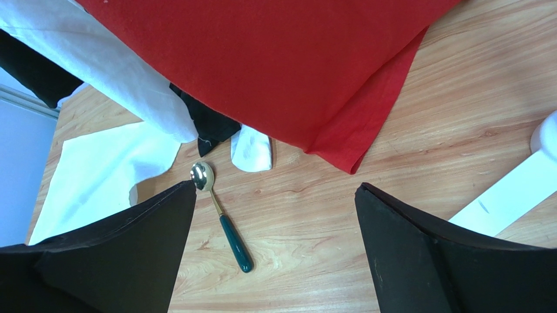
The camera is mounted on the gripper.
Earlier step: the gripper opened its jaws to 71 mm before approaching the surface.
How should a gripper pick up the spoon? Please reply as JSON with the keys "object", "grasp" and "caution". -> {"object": "spoon", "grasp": "close the jaws across the sides of the handle", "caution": "keep the jaws clear of the nearby fabric so it does not get caught"}
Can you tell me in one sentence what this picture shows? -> A gripper's two dark jaws reach over a wood-grain surface with a green-handled spoon on it and red, white and black fabric across the top.
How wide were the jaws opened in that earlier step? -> 71 mm
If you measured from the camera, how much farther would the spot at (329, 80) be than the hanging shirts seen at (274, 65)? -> 0.05 m
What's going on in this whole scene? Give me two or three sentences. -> Two dark gripper jaws come in from the bottom of the view, over a light brown wood-grain surface. A large piece of red fabric covers much of the top, with white and black fabric to its left. A spoon with a dark green handle lies between the fabric and the jaws, and a white object sits at the right edge.
